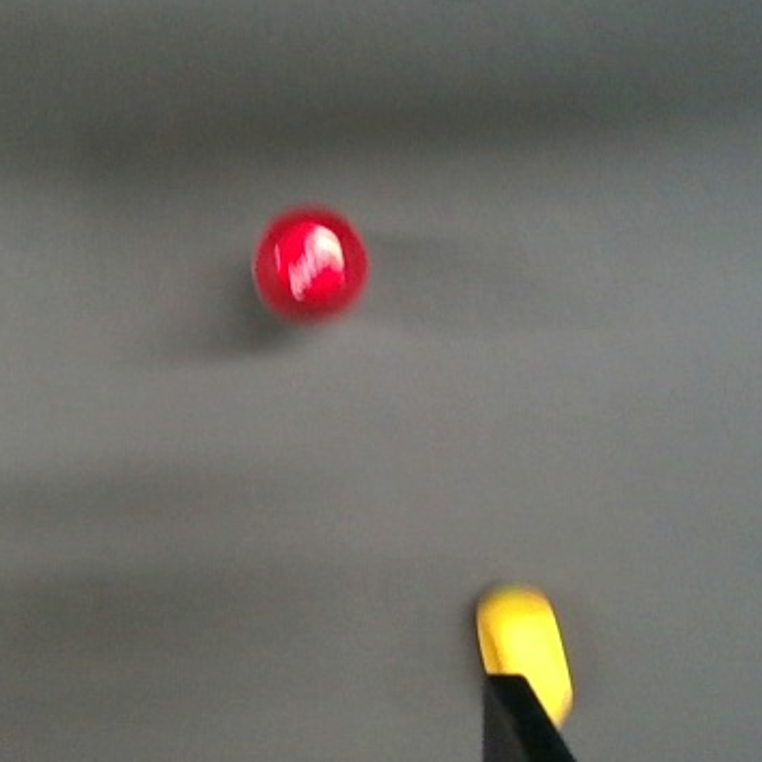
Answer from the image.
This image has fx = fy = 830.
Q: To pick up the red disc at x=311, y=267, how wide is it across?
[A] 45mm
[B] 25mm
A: [A] 45mm
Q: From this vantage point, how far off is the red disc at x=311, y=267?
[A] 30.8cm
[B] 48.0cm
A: [A] 30.8cm
